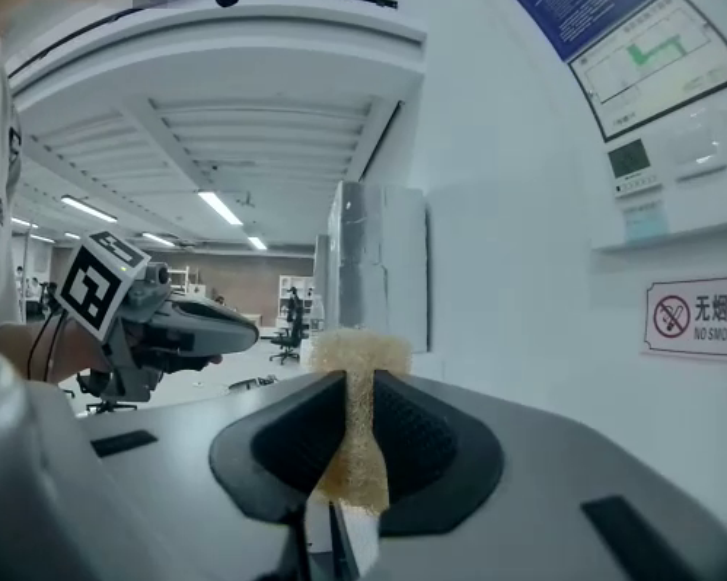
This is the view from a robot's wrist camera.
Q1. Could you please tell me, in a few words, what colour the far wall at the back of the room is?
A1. Brownish grey

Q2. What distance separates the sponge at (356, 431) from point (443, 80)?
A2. Measured point to point, the sponge at (356, 431) and point (443, 80) are 117.0 cm apart.

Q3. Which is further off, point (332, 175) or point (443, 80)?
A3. Out of point (332, 175) and point (443, 80), the one further from the camera is point (332, 175).

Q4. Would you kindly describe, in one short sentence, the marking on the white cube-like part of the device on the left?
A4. It has a black-and-white square marker pattern, like a coded tag.

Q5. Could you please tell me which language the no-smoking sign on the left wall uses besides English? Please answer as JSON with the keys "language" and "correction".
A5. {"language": "Chinese", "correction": "The no-smoking sign is on the right wall, not the left."}

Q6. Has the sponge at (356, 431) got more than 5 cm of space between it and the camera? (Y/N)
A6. Y

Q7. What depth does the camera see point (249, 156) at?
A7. The z-distance from the camera to point (249, 156) is 183.5 cm.

